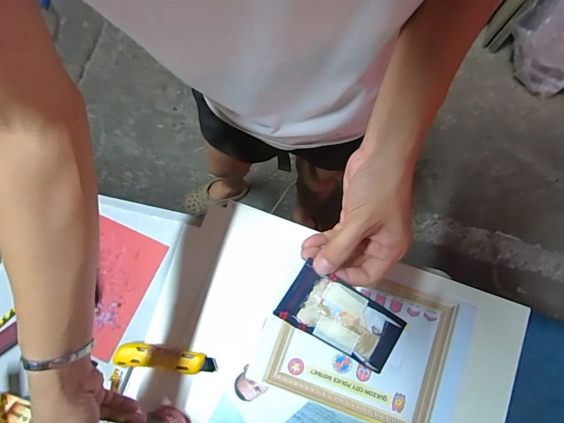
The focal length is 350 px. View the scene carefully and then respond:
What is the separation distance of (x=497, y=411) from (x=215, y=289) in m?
0.451

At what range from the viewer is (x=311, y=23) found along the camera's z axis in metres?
0.297

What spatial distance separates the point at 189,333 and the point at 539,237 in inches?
51.69

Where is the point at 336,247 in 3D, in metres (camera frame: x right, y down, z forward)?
(0.046, 0.030, 0.287)

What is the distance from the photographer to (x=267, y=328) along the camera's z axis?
1.735 ft

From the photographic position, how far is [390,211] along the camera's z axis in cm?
28.4

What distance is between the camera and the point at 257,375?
19.96 inches

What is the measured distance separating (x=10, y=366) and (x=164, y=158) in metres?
1.000

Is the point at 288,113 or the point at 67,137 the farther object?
the point at 288,113

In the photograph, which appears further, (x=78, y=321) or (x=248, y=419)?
(x=248, y=419)

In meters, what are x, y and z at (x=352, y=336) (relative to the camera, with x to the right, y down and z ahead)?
(0.059, 0.104, 0.280)

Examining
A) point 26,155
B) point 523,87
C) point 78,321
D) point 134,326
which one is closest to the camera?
point 26,155

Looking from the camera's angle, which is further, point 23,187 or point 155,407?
point 155,407

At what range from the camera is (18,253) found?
1.037 feet

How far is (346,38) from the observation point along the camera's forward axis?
1.054 ft

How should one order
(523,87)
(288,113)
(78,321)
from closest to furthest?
(78,321), (288,113), (523,87)

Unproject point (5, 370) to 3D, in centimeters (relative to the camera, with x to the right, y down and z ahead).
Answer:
(-40.8, 23.8, 54.3)

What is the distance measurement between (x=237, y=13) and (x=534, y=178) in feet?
4.704

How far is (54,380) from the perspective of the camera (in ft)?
1.114

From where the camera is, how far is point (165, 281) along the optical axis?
0.568 m

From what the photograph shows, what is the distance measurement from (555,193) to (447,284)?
3.603 ft

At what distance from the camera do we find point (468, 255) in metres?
1.201

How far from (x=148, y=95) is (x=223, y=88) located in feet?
4.416
